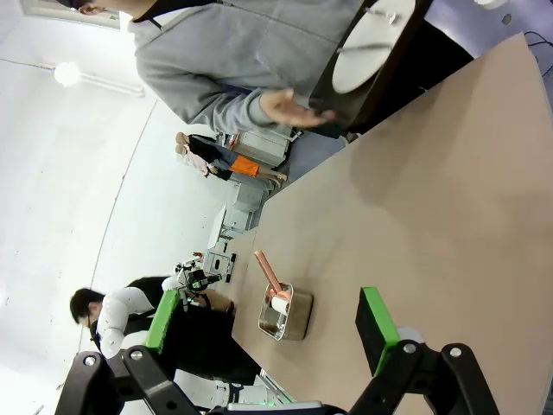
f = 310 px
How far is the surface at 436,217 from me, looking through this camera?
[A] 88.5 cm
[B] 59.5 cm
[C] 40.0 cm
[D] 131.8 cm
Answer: C
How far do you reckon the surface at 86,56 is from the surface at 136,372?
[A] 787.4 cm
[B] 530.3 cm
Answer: B
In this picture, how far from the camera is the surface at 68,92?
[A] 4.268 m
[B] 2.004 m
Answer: A
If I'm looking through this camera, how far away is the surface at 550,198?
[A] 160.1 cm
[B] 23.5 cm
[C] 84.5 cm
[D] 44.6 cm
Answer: B
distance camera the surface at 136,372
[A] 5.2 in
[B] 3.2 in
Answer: B
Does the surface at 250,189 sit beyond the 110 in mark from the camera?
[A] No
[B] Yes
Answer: B
